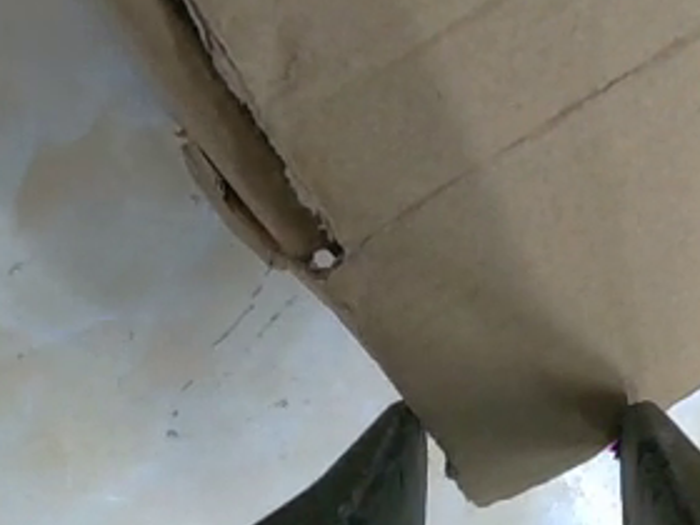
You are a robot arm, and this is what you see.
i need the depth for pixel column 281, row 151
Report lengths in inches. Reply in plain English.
From the viewpoint of this photo, pixel column 281, row 151 is 4.6 in away.
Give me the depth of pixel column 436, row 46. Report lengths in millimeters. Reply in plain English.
The distance between the lens and pixel column 436, row 46 is 114 mm.
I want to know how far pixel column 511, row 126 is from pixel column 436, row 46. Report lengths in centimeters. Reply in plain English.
The distance separating pixel column 511, row 126 and pixel column 436, row 46 is roughly 1.4 cm.
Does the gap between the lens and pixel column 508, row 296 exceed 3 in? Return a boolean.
True
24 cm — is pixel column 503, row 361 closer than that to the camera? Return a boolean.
True
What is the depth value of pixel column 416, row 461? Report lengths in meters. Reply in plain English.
Pixel column 416, row 461 has a depth from the camera of 0.132 m.
